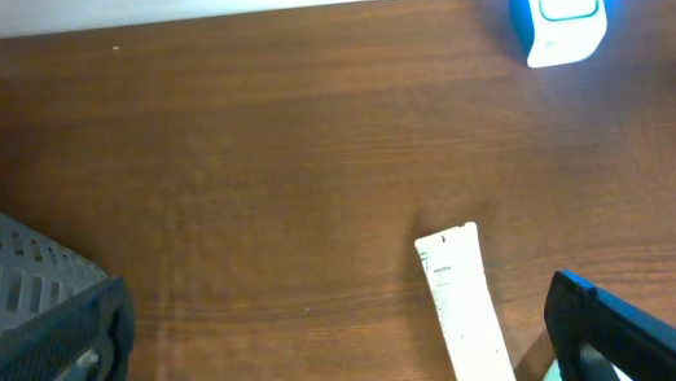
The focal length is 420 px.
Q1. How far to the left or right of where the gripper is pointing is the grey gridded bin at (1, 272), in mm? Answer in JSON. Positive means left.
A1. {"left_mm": 225}

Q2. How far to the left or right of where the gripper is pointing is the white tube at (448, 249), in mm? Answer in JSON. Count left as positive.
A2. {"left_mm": -111}

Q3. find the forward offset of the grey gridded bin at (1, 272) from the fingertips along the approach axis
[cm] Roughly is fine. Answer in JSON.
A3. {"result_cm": 14}

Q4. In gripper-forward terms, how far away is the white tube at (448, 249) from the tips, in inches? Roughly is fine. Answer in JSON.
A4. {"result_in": 11}

